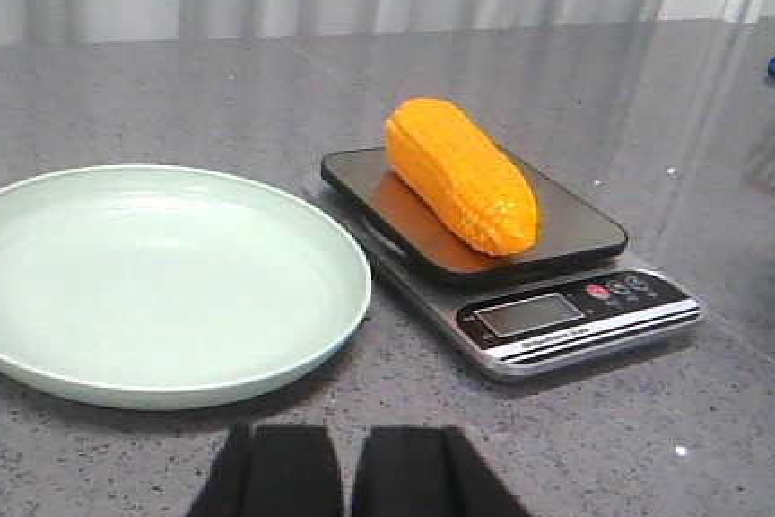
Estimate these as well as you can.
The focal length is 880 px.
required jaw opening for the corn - 4.6 cm
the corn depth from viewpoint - 45.7 cm
